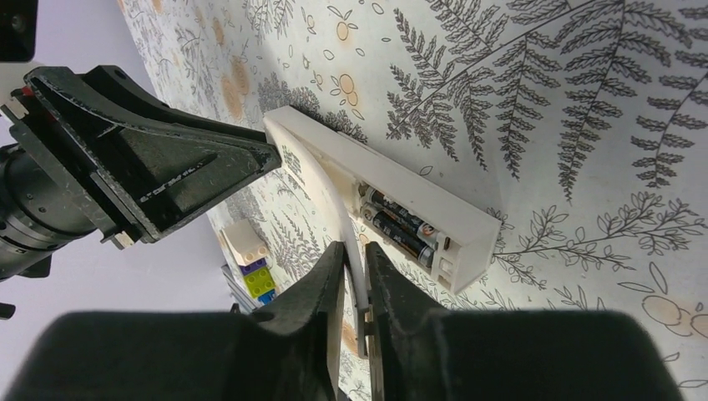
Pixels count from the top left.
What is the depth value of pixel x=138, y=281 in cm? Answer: Measured from the camera, pixel x=138, y=281 is 72.1 cm away.
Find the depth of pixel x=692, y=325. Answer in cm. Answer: Measured from the camera, pixel x=692, y=325 is 9.9 cm away.
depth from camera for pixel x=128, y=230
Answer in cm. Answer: Looking through the camera, pixel x=128, y=230 is about 19.5 cm away.
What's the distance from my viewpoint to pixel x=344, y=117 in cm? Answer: In this image, the depth of pixel x=344, y=117 is roughly 19.2 cm.
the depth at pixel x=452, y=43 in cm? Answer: Pixel x=452, y=43 is at a depth of 12.3 cm.
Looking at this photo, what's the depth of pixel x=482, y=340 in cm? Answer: From the lens, pixel x=482, y=340 is about 3.4 cm away.
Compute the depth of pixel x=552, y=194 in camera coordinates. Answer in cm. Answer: From the lens, pixel x=552, y=194 is about 11.6 cm away.
